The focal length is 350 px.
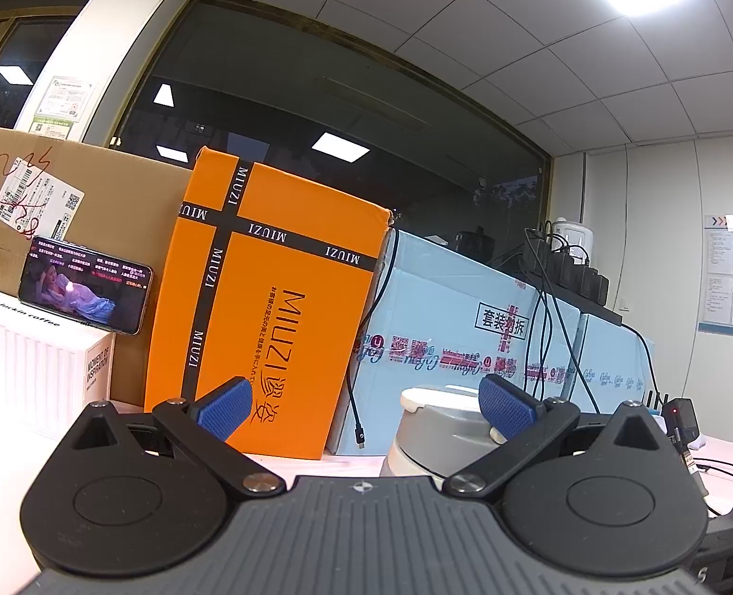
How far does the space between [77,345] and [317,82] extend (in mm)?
2699

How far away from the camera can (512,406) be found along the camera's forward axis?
0.103 metres

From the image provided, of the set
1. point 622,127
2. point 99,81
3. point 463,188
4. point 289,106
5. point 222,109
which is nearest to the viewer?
point 99,81

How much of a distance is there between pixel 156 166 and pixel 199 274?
0.503 feet

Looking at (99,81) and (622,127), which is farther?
(622,127)

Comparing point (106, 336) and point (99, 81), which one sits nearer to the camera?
point (106, 336)

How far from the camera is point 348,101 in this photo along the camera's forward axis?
255.2 cm

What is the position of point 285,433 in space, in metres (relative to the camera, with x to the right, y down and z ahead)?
(-0.087, 0.148, 0.355)

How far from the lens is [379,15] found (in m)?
1.710

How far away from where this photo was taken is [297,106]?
104.38 inches

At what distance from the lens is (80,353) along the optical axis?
0.715ft

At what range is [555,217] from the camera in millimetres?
2738

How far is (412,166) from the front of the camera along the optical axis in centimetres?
350.7

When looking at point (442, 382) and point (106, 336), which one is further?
point (442, 382)

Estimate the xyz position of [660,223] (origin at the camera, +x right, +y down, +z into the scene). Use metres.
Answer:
(2.123, -0.535, 1.843)

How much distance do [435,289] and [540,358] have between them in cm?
28.0

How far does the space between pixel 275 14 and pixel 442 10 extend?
1105 mm

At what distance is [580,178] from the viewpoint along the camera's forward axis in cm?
255.0

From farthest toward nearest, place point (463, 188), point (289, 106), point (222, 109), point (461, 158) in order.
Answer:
point (463, 188) > point (461, 158) > point (289, 106) > point (222, 109)

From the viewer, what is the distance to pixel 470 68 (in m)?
2.039

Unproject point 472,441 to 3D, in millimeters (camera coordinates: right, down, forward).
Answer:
(42, 57, 127)

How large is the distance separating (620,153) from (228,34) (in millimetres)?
3149

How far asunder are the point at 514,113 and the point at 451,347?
107.19 inches
